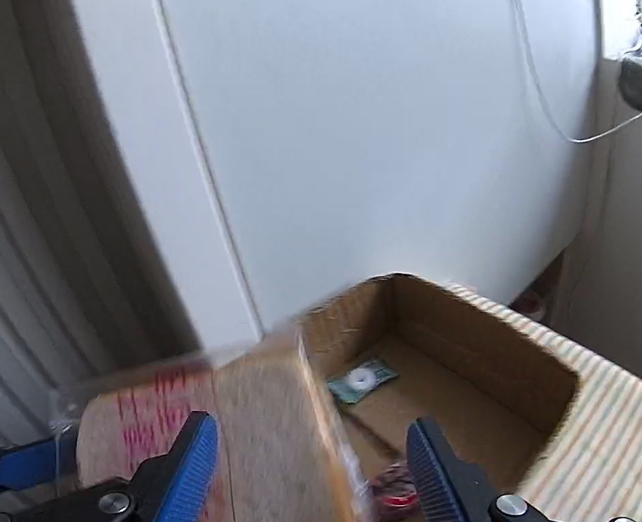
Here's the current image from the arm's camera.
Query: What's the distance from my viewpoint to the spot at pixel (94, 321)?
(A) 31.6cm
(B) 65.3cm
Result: A
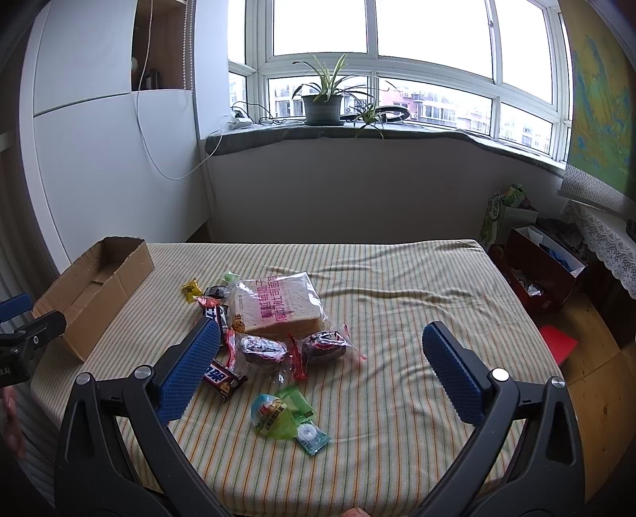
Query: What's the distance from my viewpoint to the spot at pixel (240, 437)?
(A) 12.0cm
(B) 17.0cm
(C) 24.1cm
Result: B
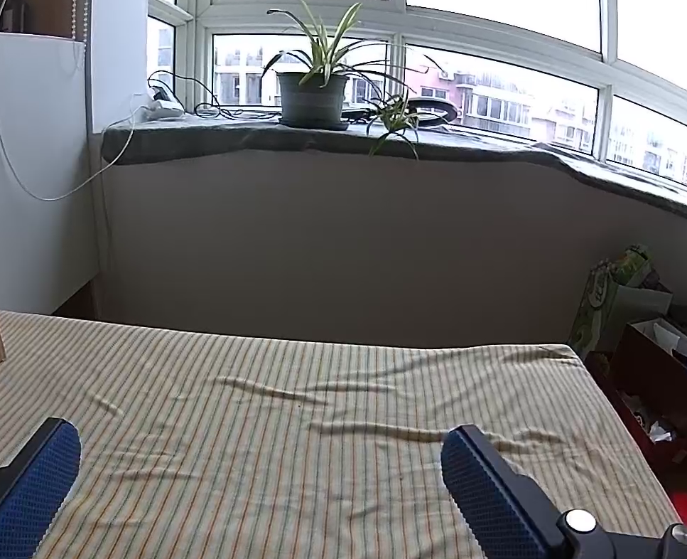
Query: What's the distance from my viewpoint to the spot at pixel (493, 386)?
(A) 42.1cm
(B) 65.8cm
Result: A
